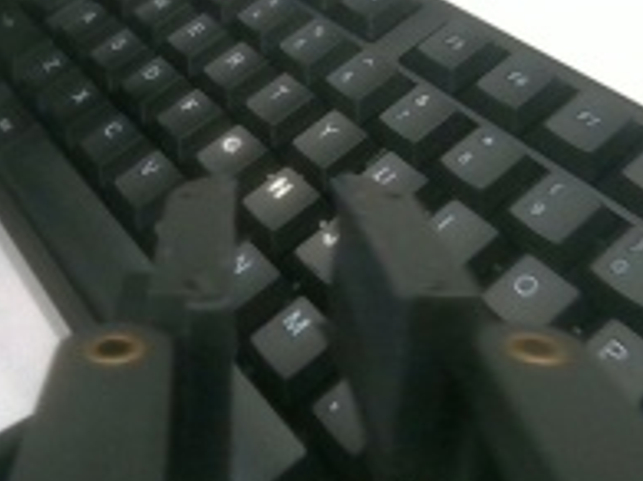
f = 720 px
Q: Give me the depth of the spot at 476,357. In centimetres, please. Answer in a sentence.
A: It's about 7.5 centimetres away.
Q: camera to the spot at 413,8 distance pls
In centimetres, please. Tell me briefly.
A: Looks like 19.3 centimetres.
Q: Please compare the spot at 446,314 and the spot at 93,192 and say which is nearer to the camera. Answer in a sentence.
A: Pretty sure it's the spot at 446,314.
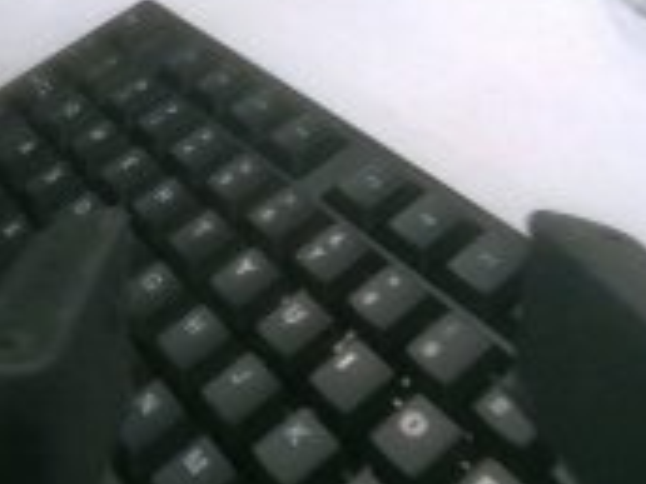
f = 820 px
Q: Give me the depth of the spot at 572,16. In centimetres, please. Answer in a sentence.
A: It's about 28.1 centimetres away.
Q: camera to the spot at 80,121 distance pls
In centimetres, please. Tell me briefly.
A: Looks like 24.6 centimetres.
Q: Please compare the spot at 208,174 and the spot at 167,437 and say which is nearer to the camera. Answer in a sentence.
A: Pretty sure it's the spot at 167,437.
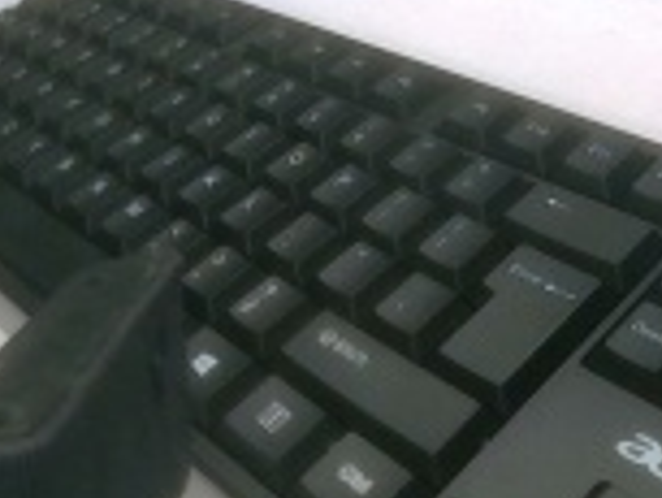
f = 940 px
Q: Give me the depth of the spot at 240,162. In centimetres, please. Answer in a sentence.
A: It's about 25.7 centimetres away.
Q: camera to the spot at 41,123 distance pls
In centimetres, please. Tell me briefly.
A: Looks like 30.6 centimetres.
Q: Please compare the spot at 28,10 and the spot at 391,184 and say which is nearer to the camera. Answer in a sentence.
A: Pretty sure it's the spot at 391,184.
